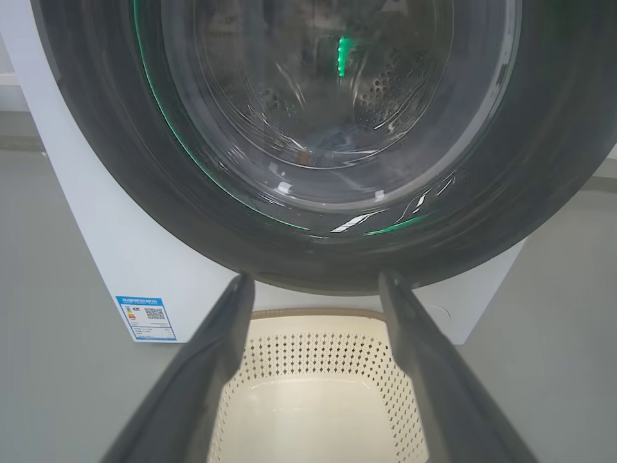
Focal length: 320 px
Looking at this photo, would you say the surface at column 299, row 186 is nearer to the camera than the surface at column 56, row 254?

Yes

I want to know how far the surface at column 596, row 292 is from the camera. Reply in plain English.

The surface at column 596, row 292 sits 0.678 meters from the camera.

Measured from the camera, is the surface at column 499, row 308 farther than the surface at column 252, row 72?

Yes

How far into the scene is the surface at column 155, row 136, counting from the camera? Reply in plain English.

The photo places the surface at column 155, row 136 at a depth of 0.301 meters.

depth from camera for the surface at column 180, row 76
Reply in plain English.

Seen from the camera, the surface at column 180, row 76 lies at a depth of 0.296 meters.

